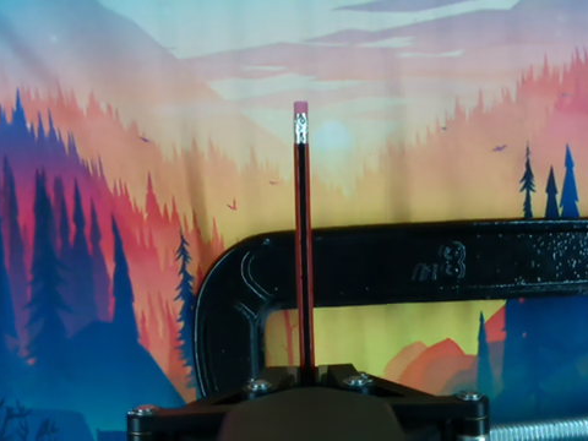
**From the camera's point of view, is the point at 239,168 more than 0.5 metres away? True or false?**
False.

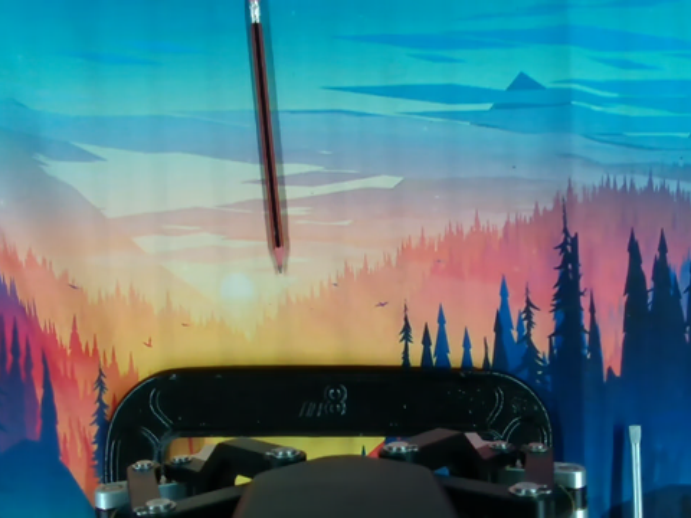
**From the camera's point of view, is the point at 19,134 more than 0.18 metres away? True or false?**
True.

